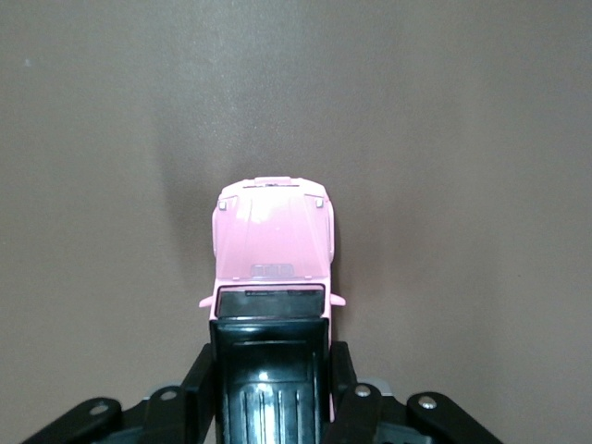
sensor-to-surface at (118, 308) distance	177 millimetres
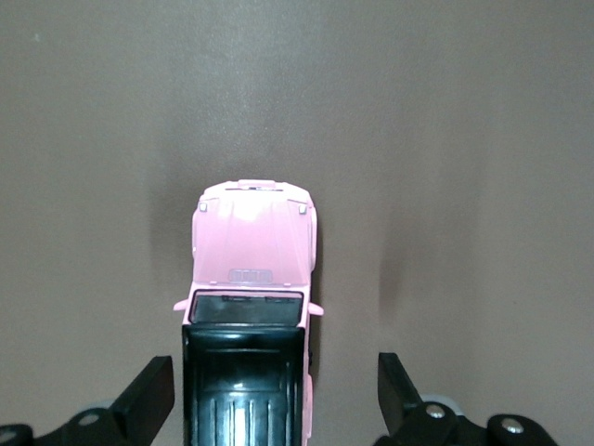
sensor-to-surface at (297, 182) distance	169 millimetres
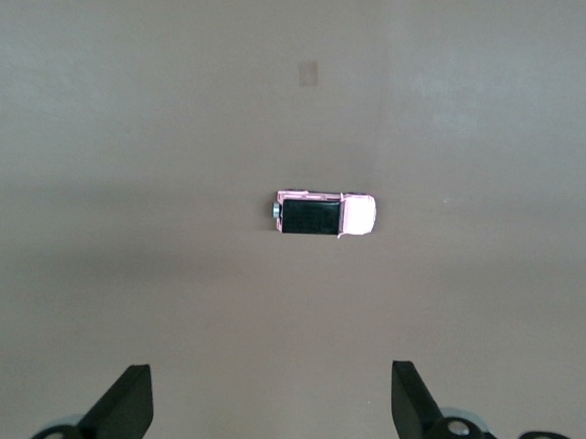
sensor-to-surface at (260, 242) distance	547 millimetres
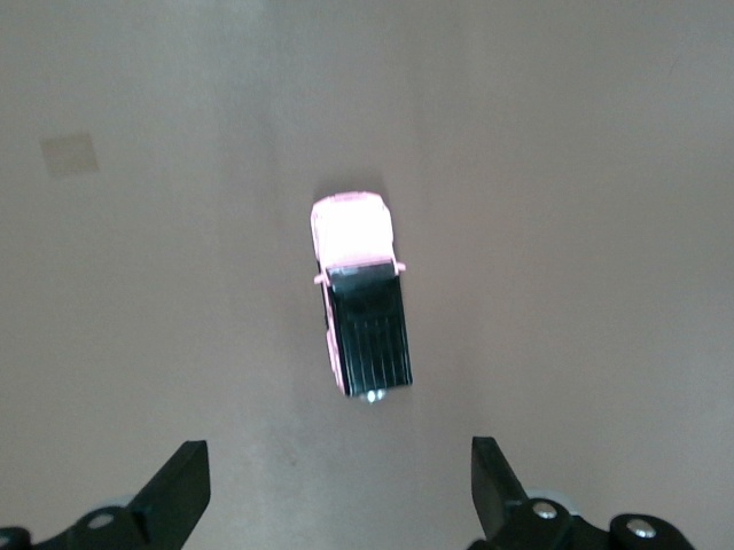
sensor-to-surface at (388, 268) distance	266 millimetres
